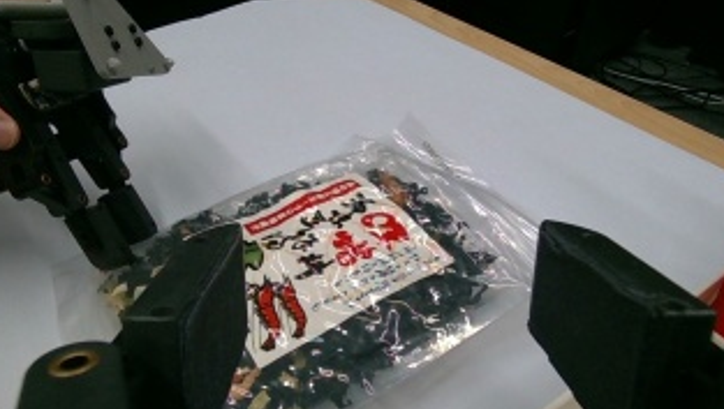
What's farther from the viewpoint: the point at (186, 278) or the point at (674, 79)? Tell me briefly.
The point at (674, 79) is further.

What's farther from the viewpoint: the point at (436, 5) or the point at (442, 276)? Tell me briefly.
The point at (436, 5) is further.

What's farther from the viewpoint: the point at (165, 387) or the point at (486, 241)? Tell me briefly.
The point at (486, 241) is further.

